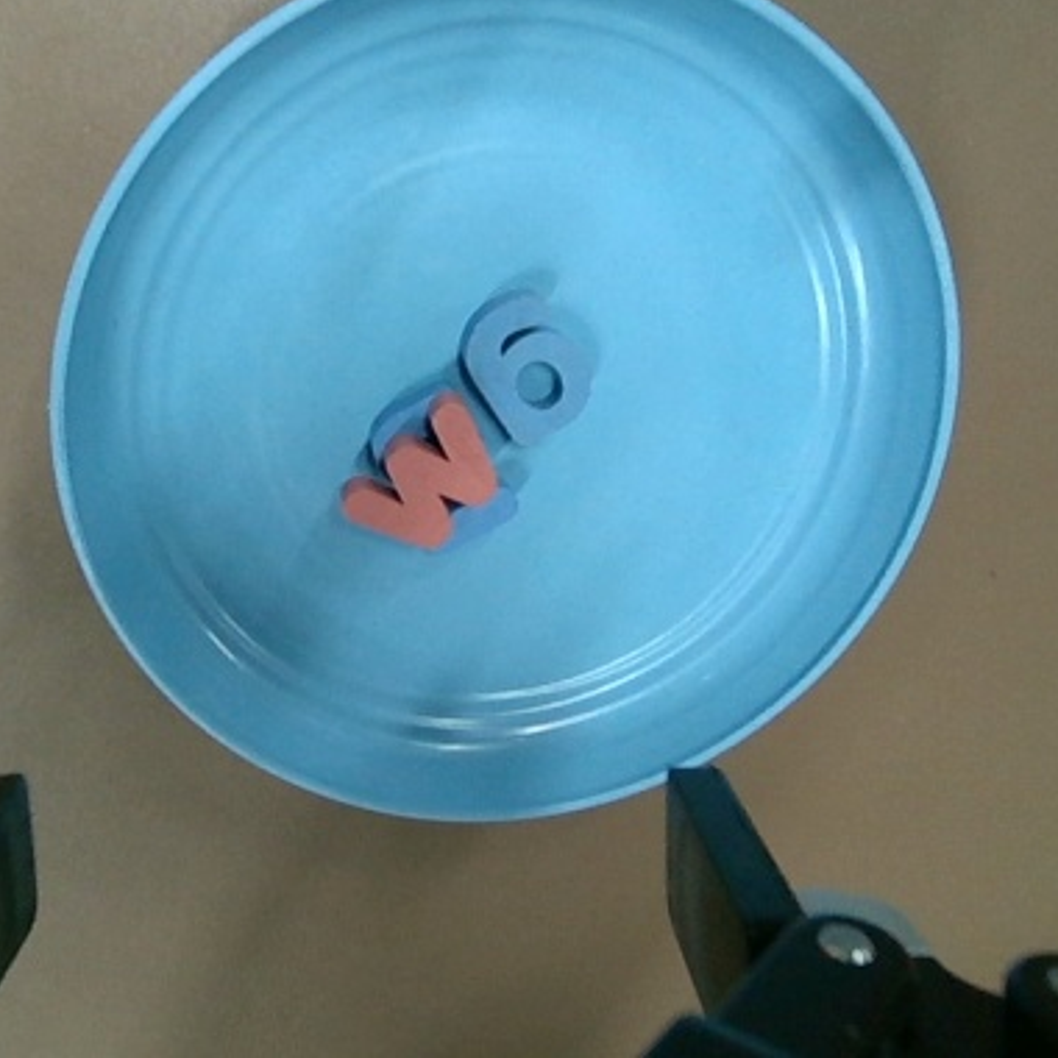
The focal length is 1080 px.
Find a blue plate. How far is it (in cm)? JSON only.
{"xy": [753, 561], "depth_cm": 26.8}
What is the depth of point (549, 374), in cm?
24.7
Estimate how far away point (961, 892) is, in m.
0.319
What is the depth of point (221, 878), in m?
0.282
